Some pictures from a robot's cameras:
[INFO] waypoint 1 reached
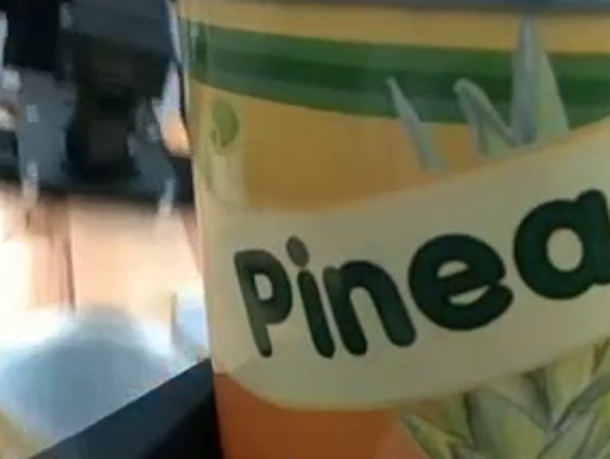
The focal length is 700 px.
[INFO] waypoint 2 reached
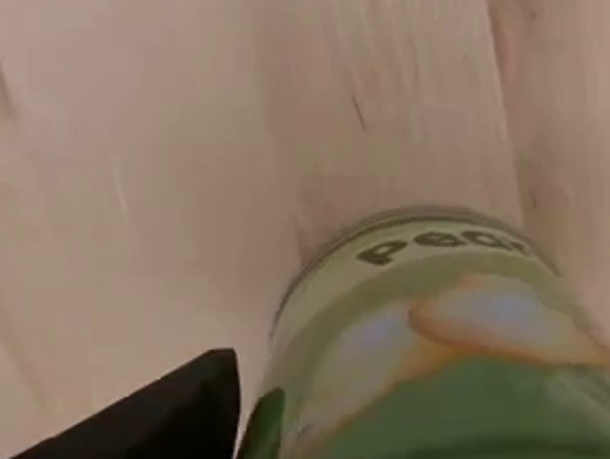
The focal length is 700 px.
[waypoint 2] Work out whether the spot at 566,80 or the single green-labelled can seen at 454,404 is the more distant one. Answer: The spot at 566,80.
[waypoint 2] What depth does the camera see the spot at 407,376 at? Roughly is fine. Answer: About 76 millimetres.
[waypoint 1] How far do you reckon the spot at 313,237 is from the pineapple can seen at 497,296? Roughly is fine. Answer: About 17 millimetres.
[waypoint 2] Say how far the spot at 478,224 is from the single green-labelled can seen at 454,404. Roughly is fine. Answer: About 65 millimetres.
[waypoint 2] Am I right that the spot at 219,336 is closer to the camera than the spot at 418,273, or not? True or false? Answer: False.
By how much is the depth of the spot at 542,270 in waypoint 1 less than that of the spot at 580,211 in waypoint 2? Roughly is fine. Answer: 73 millimetres.
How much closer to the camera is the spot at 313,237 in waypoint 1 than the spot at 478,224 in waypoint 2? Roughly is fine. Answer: 66 millimetres.
